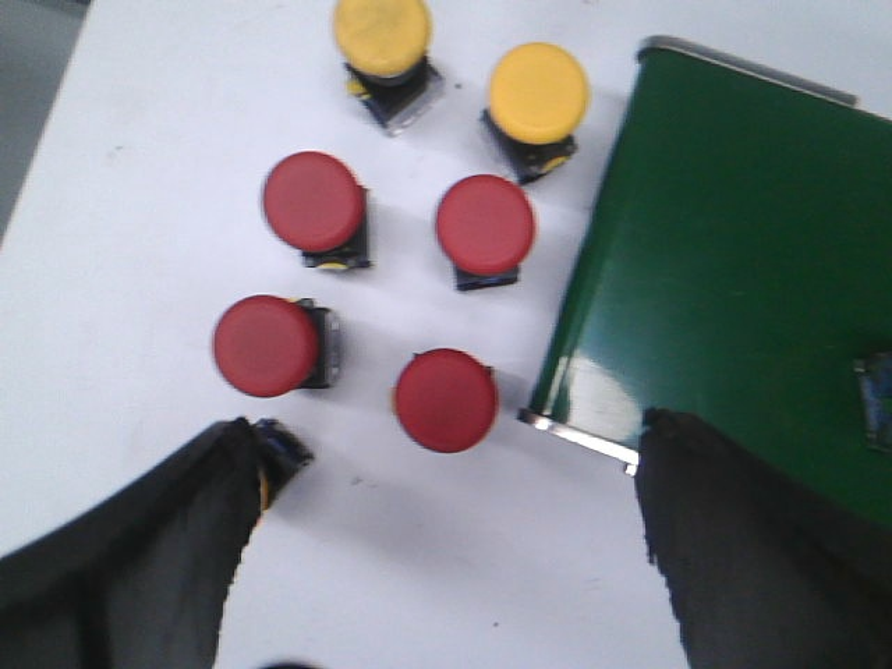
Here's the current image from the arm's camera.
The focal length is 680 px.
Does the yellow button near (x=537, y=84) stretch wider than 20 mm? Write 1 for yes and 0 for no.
1

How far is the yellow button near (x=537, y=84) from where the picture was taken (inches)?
10.2 in

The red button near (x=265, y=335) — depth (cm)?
25.4 cm

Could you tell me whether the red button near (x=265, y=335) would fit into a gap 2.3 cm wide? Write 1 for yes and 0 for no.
0

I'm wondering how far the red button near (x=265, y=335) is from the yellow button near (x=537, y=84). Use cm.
13.8 cm

